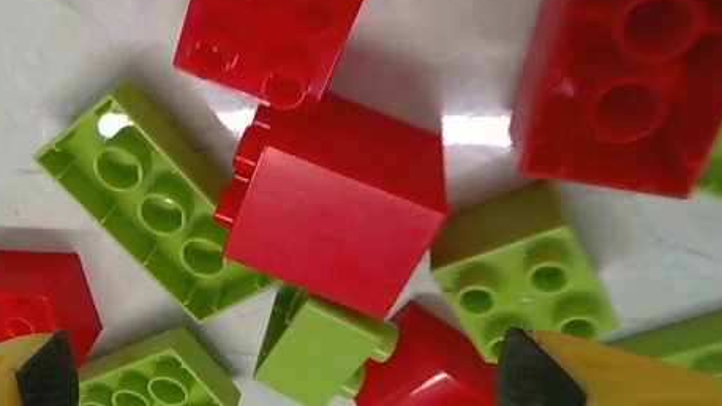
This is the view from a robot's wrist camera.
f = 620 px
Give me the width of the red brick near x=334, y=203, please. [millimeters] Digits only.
43
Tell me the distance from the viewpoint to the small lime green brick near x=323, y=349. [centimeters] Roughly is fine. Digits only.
14
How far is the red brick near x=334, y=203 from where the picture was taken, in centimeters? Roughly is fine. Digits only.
12
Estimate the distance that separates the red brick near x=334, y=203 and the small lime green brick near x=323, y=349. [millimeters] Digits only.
41
